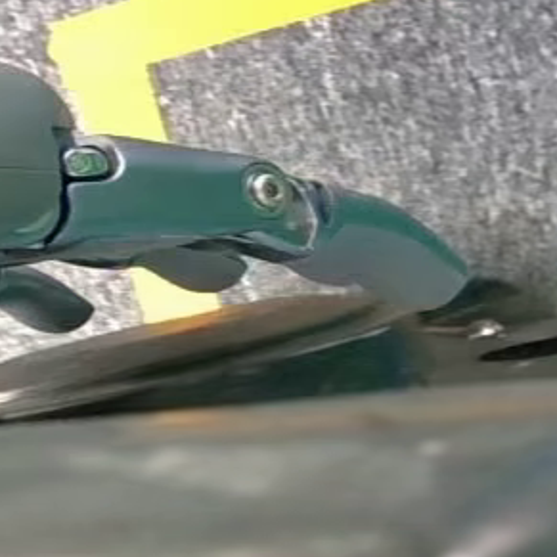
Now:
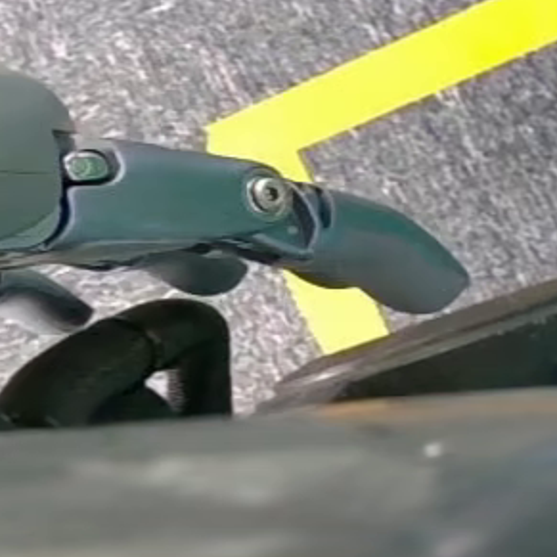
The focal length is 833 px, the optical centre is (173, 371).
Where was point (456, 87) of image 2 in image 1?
[327, 16]
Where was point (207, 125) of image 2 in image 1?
[52, 22]
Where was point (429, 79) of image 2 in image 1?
[301, 3]
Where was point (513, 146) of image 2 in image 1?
[374, 92]
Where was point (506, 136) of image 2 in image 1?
[369, 80]
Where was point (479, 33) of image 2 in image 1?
out of view
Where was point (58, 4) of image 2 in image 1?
out of view
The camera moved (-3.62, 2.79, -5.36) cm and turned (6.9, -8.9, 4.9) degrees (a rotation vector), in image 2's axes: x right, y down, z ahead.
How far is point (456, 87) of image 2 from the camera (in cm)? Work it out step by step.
In image 1: (327, 16)
Lens distortion: small
Corrected for the turn = (327, 16) rotated by (-6.9, 8.9, -4.9) degrees = (429, 101)
Disparity in x = 429 - 456 = -27 px
Pixels from centre = 429 - 173 = 256 px
Depth = (focal length * move right - pixels from centre * move ahead) / disparity = (833 * (-3.62) - 256 * (-5.36)) / (-27) = (-3015.46 - (-1372.16)) / (-27) = -1643.3 / (-27) = 60.9 cm
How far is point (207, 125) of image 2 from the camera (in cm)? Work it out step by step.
In image 1: (52, 22)
Lens distortion: small
Corrected for the turn = (52, 22) rotated by (-6.9, 8.9, -4.9) degrees = (161, 144)
Disparity in x = 161 - 207 = -46 px
Pixels from centre = 161 - 173 = -12 px
Depth = (focal length * move right - pixels from centre * move ahead) / disparity = (833 * (-3.62) - (-12) * (-5.36)) / (-46) = (-3015.46 - 64.32) / (-46) = -3079.78 / (-46) = 67.0 cm
